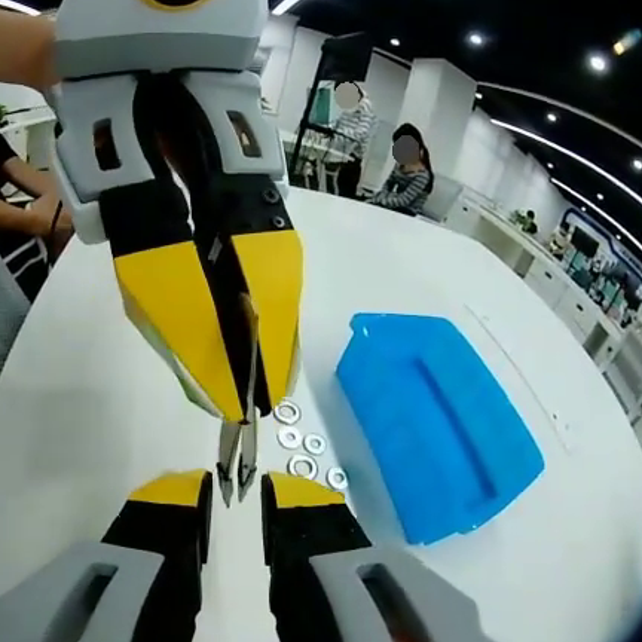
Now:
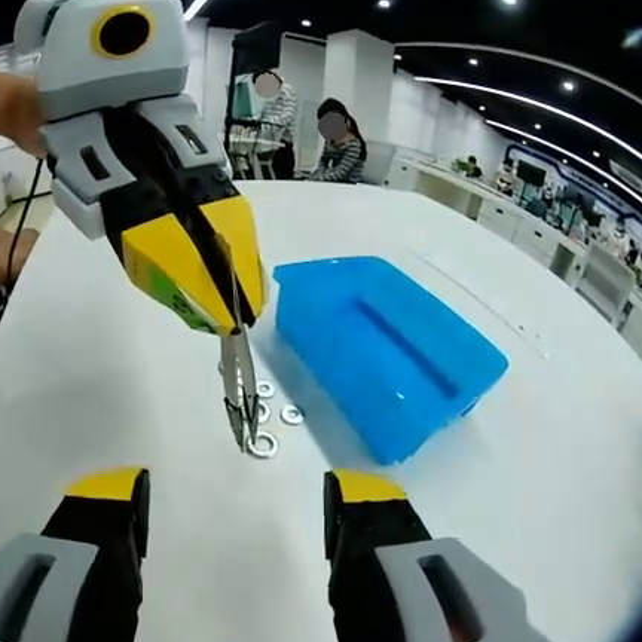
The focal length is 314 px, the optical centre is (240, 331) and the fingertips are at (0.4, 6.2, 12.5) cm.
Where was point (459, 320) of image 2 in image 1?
[512, 409]
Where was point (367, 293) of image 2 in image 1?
[430, 356]
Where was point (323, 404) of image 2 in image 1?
[369, 473]
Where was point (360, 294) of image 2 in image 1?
[423, 356]
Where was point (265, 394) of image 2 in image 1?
[315, 450]
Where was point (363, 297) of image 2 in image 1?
[425, 359]
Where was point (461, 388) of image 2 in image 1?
[498, 487]
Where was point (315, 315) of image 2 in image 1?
[380, 372]
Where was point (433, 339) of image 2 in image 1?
[482, 423]
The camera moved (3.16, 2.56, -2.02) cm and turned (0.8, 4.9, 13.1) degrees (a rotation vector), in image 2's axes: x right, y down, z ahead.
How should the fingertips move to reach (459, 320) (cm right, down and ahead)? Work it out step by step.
Same point in image 1: (512, 409)
Lens distortion: too large to triangulate
Depth ≈ 20.7 cm
Right of the camera ≈ 17.6 cm
Down from the camera ≈ -0.9 cm
From the fingertips = (right, down, depth) − fingertips = (17.6, -0.9, 20.7) − (0.4, 6.2, 12.5) = (17.2, -7.1, 8.2) cm
Between the fingers? no
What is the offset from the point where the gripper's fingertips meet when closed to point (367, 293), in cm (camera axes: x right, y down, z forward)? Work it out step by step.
Same point in image 1: (430, 356)
Lens distortion: too large to triangulate
Depth ≈ 29.6 cm
Right of the camera ≈ 12.8 cm
Down from the camera ≈ -3.9 cm
From the fingertips = (right, down, depth) − fingertips = (12.8, -3.9, 29.6) − (0.4, 6.2, 12.5) = (12.4, -10.1, 17.1) cm
Between the fingers? no
